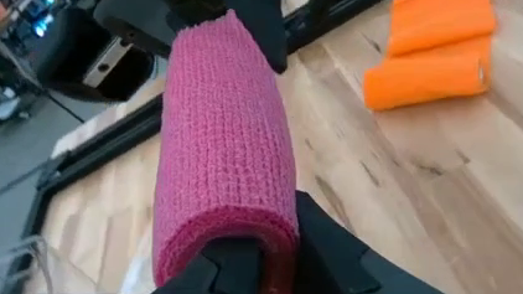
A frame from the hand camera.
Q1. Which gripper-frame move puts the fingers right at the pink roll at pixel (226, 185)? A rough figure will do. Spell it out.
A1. thirteen millimetres to the left, thirteen millimetres up, seven millimetres back

